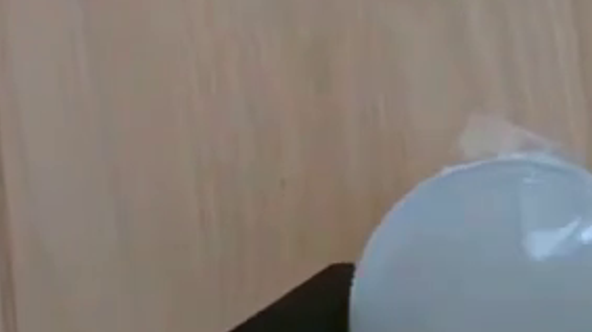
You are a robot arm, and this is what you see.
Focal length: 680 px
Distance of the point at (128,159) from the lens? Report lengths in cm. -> Around 17.1 cm
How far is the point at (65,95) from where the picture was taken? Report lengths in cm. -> Around 17.6 cm
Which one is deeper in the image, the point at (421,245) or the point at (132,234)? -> The point at (132,234)
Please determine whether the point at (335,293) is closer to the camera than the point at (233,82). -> Yes
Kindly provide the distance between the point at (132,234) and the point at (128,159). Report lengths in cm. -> Around 1.8 cm
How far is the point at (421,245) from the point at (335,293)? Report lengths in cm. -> Around 1.4 cm
